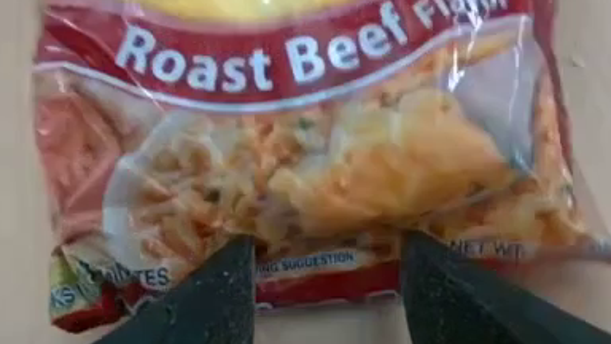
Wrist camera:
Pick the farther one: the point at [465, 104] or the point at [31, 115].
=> The point at [31, 115].
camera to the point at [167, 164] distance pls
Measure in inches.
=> Approx. 4.1 inches.
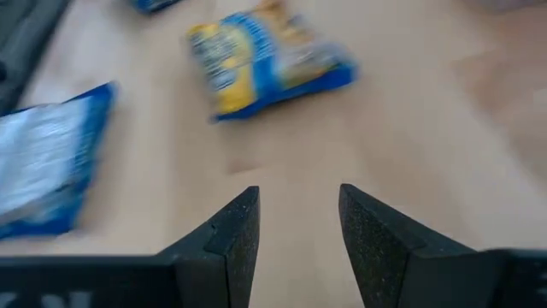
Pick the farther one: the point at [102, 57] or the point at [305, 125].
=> The point at [102, 57].
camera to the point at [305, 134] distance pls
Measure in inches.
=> Approx. 8.6 inches.
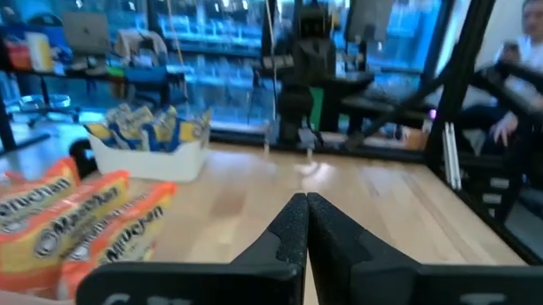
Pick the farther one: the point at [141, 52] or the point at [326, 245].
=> The point at [141, 52].
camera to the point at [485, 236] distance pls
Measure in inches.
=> Approx. 18.1 inches.
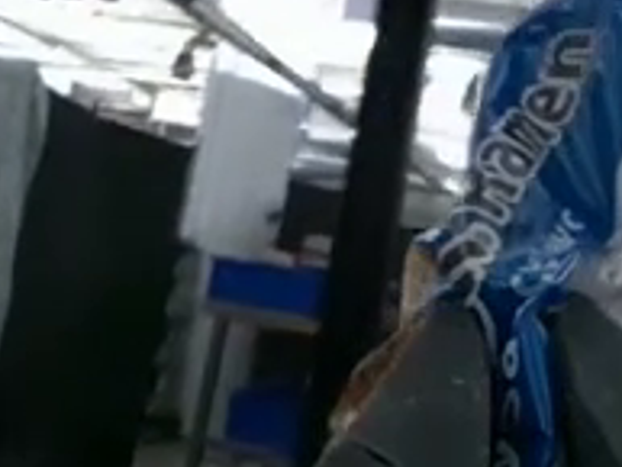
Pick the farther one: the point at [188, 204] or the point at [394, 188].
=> The point at [188, 204].
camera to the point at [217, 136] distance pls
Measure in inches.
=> Approx. 176.2 inches.
